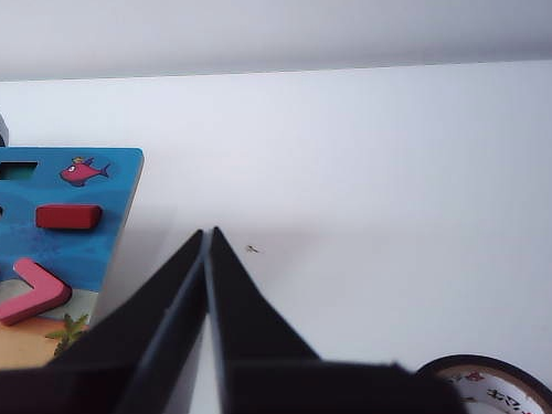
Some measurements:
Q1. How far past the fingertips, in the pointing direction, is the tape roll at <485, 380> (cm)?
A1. 3.7 centimeters.

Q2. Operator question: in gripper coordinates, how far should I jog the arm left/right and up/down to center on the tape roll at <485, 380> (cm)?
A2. 11.1 centimeters right / 9.3 centimeters down.

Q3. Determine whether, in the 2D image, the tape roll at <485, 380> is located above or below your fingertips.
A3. Below.

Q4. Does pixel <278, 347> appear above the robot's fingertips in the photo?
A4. No.

